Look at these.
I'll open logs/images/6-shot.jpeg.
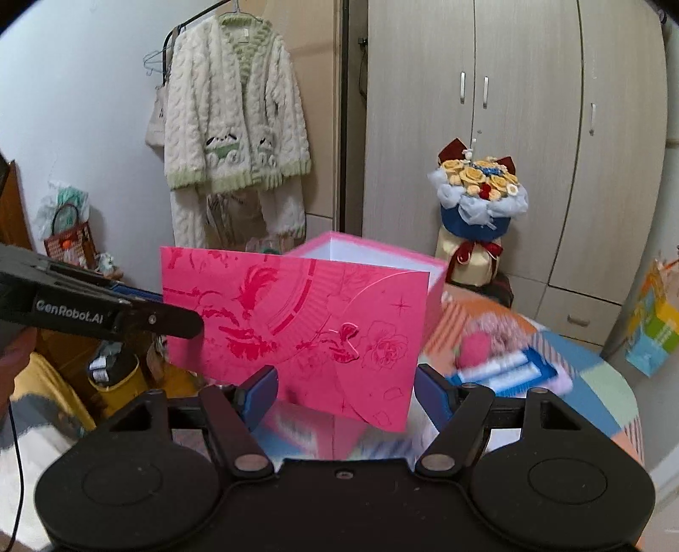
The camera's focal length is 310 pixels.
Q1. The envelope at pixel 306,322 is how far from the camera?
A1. Approx. 15.0 cm.

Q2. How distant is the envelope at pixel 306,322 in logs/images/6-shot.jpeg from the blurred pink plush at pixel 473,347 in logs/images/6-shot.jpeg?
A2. Approx. 29.9 cm.

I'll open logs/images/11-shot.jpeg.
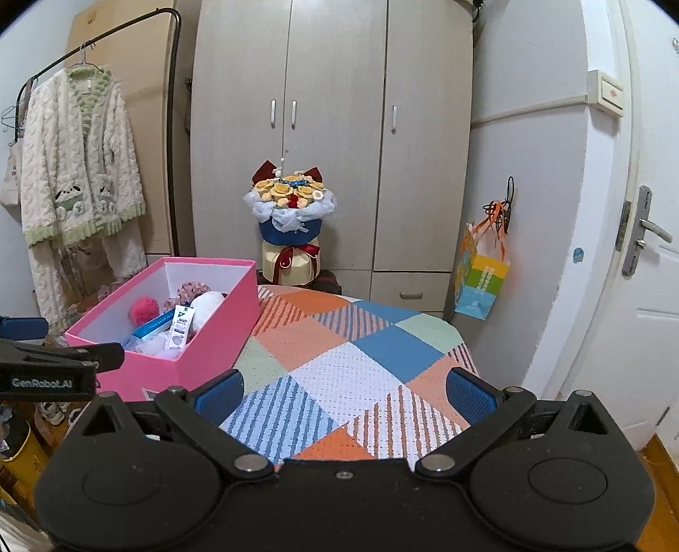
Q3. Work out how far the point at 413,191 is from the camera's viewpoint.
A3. Approx. 112.8 cm.

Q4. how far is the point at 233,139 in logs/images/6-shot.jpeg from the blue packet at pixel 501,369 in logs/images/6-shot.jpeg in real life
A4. Approx. 97.4 cm.

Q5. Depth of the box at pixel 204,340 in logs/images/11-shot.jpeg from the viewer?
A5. Approx. 35.0 cm.

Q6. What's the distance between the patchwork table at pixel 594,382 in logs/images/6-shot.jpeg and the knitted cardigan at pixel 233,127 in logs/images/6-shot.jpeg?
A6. Approx. 113.4 cm.

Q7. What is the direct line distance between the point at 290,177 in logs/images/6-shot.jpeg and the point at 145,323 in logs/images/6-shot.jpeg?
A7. Approx. 118.7 cm.

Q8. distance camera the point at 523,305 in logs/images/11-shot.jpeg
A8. Approx. 75.7 cm.

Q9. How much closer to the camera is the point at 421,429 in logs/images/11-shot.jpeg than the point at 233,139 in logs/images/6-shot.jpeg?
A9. 51.6 cm.

